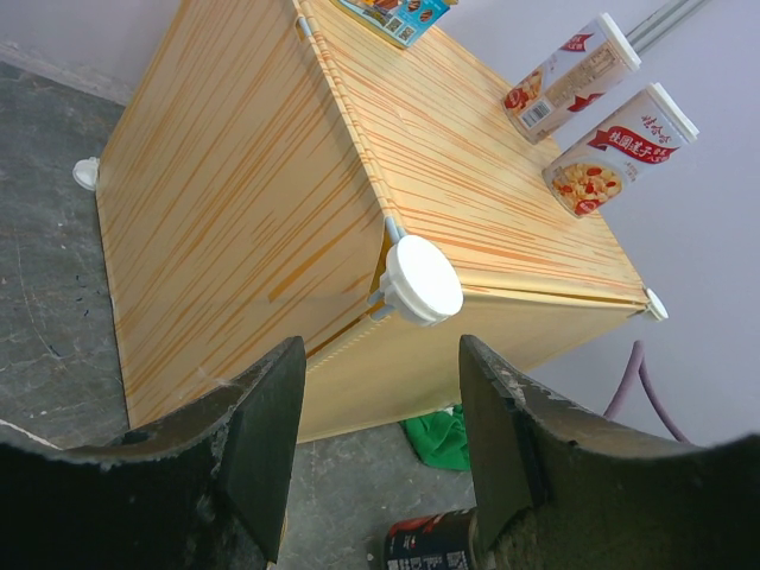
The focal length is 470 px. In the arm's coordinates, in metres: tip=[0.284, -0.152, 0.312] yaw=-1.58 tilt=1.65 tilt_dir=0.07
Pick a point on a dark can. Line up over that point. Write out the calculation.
Dark can: at (436, 540)
Going straight down, the gripper lands at: (79, 559)
Error right in the image ≈ 0.264 m
Error up in the image ≈ 0.045 m
Image right, in the arm's axes = (cos(yaw), sin(yaw)) = (cos(-1.58), sin(-1.58)) = (-0.009, -1.000)
Image up, in the arm's axes = (-sin(yaw), cos(yaw)) = (1.000, -0.009)
Move = error right × image right + error up × image up = 0.264 × (-0.009, -1.000) + 0.045 × (1.000, -0.009) = (0.043, -0.264) m
New position = tip + move = (0.284, -0.152) + (0.043, -0.264) = (0.327, -0.416) m
Length of the move = √(0.043² + (-0.264)²) = 0.267 m
Lined up before the move (within 0.02 m)? 0.267 ≥ 0.02, so no
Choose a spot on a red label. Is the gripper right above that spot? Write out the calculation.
Red label: at (619, 137)
Going straight down, the gripper lands at: (79, 559)
Error right in the image ≈ 0.207 m
Error up in the image ≈ 0.293 m
Image right, in the arm's axes = (cos(yaw), sin(yaw)) = (cos(-1.58), sin(-1.58)) = (-0.009, -1.000)
Image up, in the arm's axes = (-sin(yaw), cos(yaw)) = (1.000, -0.009)
Move = error right × image right + error up × image up = 0.207 × (-0.009, -1.000) + 0.293 × (1.000, -0.009) = (0.291, -0.210) m
New position = tip + move = (0.284, -0.152) + (0.291, -0.210) = (0.575, -0.362) m
Length of the move = √(0.291² + (-0.210)²) = 0.359 m
Lined up (within 0.02 m)? 0.359 ≥ 0.02, so no
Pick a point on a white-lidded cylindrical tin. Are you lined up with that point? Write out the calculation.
White-lidded cylindrical tin: at (647, 130)
Going straight down, the gripper lands at: (79, 559)
Error right in the image ≈ 0.213 m
Error up in the image ≈ 0.285 m
Image right, in the arm's axes = (cos(yaw), sin(yaw)) = (cos(-1.58), sin(-1.58)) = (-0.009, -1.000)
Image up, in the arm's axes = (-sin(yaw), cos(yaw)) = (1.000, -0.009)
Move = error right × image right + error up × image up = 0.213 × (-0.009, -1.000) + 0.285 × (1.000, -0.009) = (0.283, -0.216) m
New position = tip + move = (0.284, -0.152) + (0.283, -0.216) = (0.567, -0.368) m
Length of the move = √(0.283² + (-0.216)²) = 0.356 m
Lined up (within 0.02 m)? 0.356 ≥ 0.02, so no
